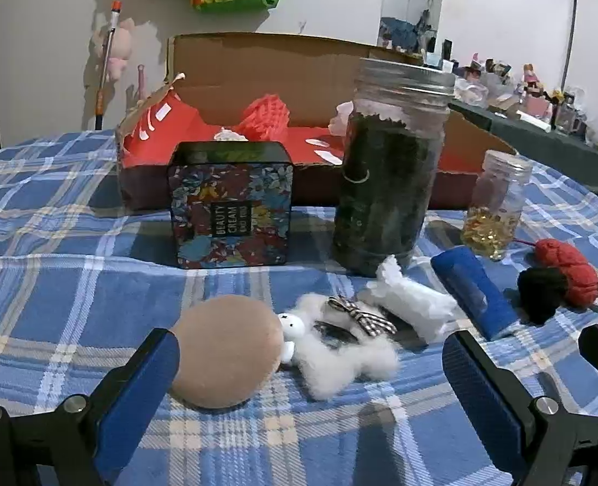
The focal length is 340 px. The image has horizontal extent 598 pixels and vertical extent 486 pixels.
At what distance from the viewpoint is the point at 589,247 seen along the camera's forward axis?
24.8 centimetres

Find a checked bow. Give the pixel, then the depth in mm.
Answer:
[367,320], 154 mm

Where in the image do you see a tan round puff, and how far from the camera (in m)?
(227, 357), 0.127 m

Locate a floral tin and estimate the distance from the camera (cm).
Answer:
(230, 213), 17.9 cm

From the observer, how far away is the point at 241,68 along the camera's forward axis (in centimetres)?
41.5

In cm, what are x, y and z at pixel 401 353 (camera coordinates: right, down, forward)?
(5.0, 5.4, 15.3)

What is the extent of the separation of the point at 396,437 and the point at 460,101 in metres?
1.207

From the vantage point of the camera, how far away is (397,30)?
1.186 m

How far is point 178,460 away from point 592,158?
5.039 feet

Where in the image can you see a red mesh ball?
(266, 117)

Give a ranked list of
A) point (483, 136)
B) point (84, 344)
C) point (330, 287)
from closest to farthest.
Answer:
1. point (84, 344)
2. point (330, 287)
3. point (483, 136)

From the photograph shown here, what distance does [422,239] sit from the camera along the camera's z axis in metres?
0.245

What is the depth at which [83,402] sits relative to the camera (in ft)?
0.208

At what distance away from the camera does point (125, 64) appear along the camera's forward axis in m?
1.005

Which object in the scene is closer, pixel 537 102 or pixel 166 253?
pixel 166 253

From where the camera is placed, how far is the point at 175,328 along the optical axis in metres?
0.138

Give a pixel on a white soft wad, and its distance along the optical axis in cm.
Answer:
(413,295), 15.7 cm

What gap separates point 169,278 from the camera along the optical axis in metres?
0.182

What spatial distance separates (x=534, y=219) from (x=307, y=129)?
1.082ft

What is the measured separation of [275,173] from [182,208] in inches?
2.10

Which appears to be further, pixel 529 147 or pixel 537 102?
pixel 537 102

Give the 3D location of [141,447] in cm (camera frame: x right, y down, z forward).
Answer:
(-5.9, 7.6, 9.9)

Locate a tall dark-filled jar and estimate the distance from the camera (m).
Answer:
[391, 164], 0.168 m
